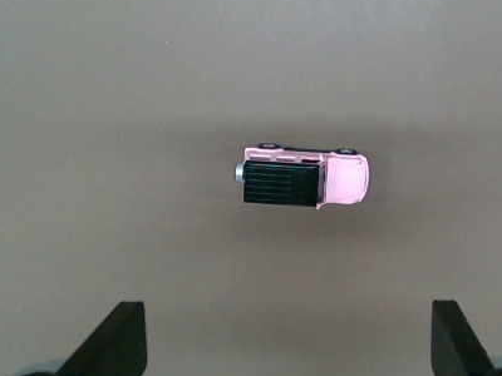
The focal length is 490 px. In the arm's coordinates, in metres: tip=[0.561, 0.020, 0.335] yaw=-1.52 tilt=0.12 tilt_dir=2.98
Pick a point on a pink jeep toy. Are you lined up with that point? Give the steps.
Pink jeep toy: at (279, 174)
Where the gripper would land: (318, 117)
Gap right in the image ≈ -0.036 m
Gap up in the image ≈ -0.042 m
Image right, in the arm's axes = (cos(yaw), sin(yaw)) = (cos(-1.52), sin(-1.52)) = (0.051, -0.999)
Image up, in the arm's axes = (-sin(yaw), cos(yaw)) = (0.999, 0.051)
Move = gap right * image right + gap up * image up = -0.036 * (0.051, -0.999) + (-0.042) * (0.999, 0.051) = (-0.044, 0.034) m
Goal = tip + move = (0.561, 0.020) + (-0.044, 0.034) = (0.517, 0.054) m
Length of the move = sqrt((-0.044)^2 + 0.034^2) = 0.056 m
Lined up (within 0.02 m)? 0.056 >= 0.02, so no
